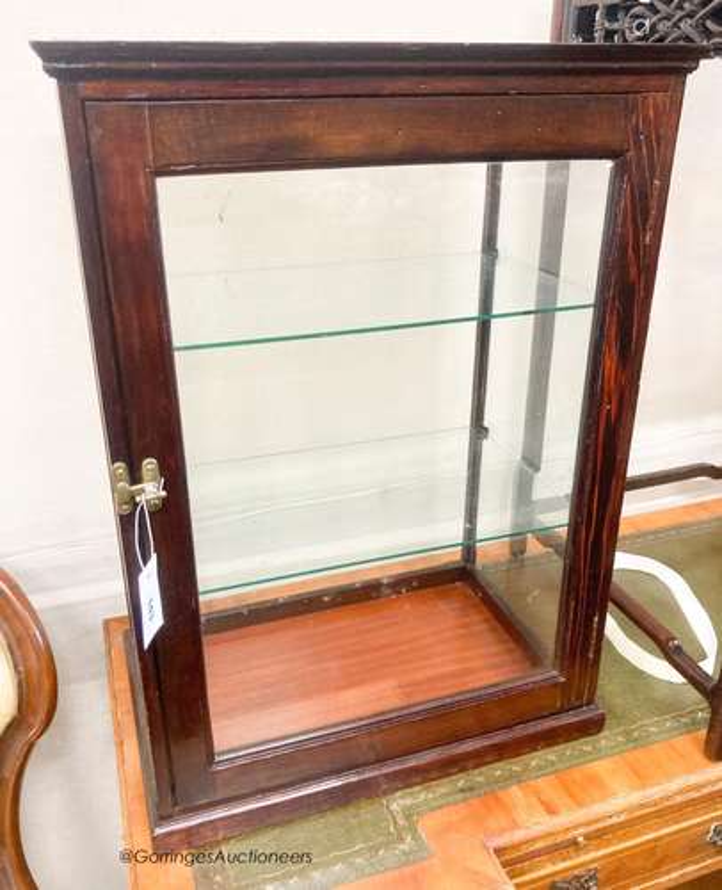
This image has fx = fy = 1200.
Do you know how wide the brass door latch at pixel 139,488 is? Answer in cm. 4.6
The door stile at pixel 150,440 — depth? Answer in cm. 101.0
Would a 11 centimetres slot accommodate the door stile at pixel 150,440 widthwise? yep
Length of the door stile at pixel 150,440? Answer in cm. 58.1
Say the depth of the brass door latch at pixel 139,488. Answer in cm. 101.3
